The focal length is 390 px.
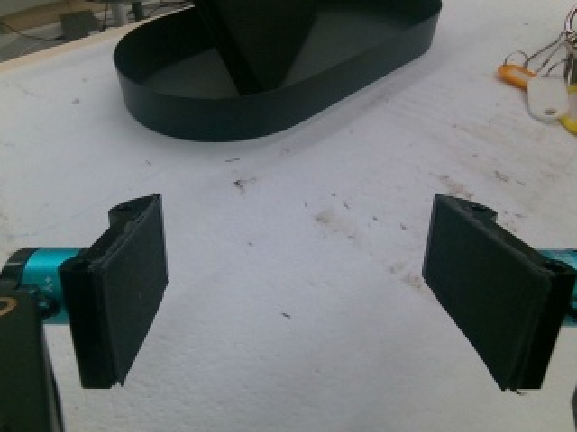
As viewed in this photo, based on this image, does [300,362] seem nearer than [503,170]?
Yes

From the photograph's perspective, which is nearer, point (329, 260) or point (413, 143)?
point (329, 260)

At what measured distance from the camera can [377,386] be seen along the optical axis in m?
0.142

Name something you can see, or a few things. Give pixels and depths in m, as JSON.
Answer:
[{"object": "keys", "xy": [572, 89], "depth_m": 0.287}]

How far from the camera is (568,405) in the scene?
140mm

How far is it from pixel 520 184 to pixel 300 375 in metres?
0.164

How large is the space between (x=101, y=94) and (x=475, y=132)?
26.4cm

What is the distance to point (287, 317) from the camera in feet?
0.525

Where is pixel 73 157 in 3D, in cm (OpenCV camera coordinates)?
(-13.3, -3.6, 23.1)

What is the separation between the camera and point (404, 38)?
0.301m

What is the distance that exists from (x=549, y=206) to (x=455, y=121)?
0.083m

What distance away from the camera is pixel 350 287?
0.172m

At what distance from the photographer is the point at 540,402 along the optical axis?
14.1cm

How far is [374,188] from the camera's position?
0.217 metres

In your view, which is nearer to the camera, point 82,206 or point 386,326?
point 386,326

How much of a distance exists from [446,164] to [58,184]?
223 millimetres

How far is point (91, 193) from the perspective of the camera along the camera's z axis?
209mm

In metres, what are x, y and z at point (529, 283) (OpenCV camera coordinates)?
(0.044, 0.012, 0.074)
